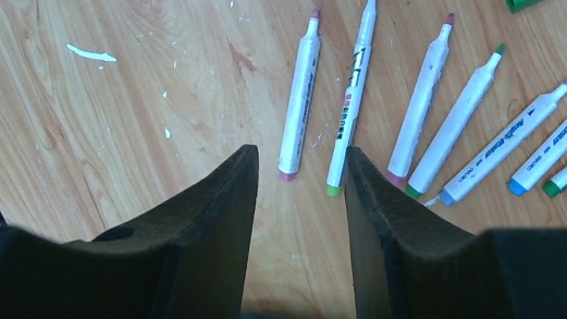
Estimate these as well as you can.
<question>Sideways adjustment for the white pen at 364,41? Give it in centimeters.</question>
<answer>3.4 cm to the right</answer>
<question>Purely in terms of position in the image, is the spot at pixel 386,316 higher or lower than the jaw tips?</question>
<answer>lower</answer>
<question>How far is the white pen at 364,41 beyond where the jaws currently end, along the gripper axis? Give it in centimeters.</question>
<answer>11.5 cm</answer>
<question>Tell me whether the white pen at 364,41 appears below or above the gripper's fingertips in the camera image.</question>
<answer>above</answer>
